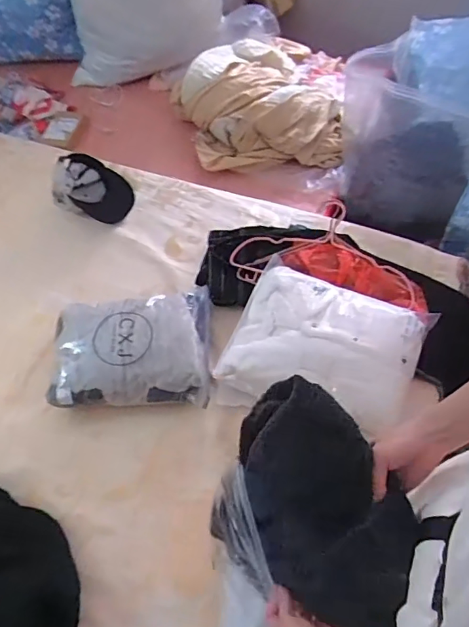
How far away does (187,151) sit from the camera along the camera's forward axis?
5.510 feet

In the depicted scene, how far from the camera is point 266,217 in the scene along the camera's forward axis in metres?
1.320

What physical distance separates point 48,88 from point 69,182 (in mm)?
853

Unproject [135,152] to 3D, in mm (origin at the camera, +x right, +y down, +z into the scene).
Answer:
(-368, -600, 1726)

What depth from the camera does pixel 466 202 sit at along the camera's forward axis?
124.9 cm

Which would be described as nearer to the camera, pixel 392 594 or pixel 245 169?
pixel 392 594

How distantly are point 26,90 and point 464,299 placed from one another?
179.0 centimetres

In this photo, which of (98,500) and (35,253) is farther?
(35,253)

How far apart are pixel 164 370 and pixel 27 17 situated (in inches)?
64.46

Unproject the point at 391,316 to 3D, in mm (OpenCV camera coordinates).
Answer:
(318, 6, 949)

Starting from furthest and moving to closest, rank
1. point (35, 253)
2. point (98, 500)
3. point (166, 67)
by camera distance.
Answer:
1. point (166, 67)
2. point (35, 253)
3. point (98, 500)

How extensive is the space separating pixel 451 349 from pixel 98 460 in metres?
0.884

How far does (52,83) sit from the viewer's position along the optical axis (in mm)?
1934

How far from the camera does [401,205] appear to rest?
4.155ft

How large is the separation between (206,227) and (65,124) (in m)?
0.831

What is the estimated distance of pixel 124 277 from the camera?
1.277 meters

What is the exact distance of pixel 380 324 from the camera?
938mm

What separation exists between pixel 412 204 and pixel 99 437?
0.986 metres

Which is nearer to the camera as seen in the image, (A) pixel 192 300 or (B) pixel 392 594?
(B) pixel 392 594

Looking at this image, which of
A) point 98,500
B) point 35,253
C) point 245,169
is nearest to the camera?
point 98,500

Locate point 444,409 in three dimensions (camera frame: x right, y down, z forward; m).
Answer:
(0.245, 0.112, 0.549)

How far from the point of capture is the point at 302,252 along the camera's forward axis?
1.109 m

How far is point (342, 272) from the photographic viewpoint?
1.079 metres
